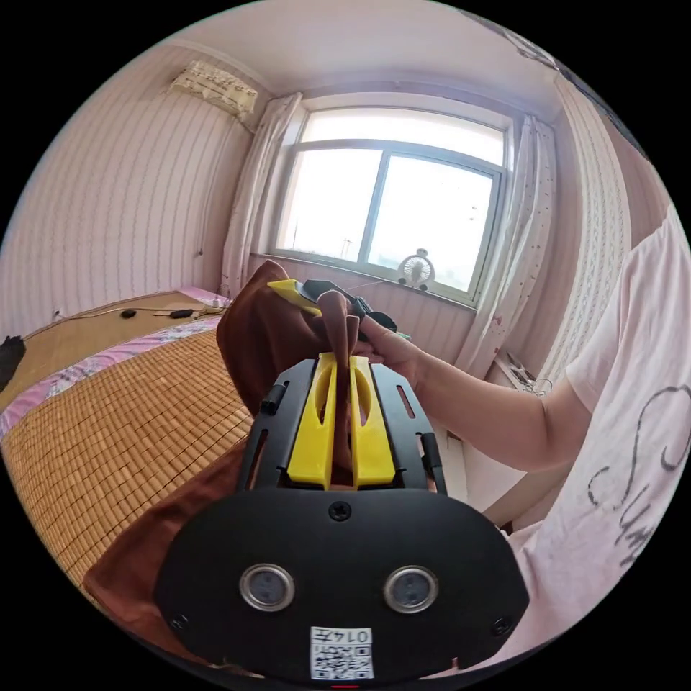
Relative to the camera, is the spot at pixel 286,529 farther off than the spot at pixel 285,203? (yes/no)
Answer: No
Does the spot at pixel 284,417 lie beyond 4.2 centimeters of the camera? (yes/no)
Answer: Yes
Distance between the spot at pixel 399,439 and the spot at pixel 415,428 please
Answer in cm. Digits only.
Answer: 0.9
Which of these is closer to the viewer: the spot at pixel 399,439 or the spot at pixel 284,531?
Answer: spot at pixel 284,531
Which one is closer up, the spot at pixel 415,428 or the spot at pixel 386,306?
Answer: spot at pixel 415,428
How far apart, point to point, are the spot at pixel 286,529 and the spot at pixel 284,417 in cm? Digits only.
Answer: 4.5
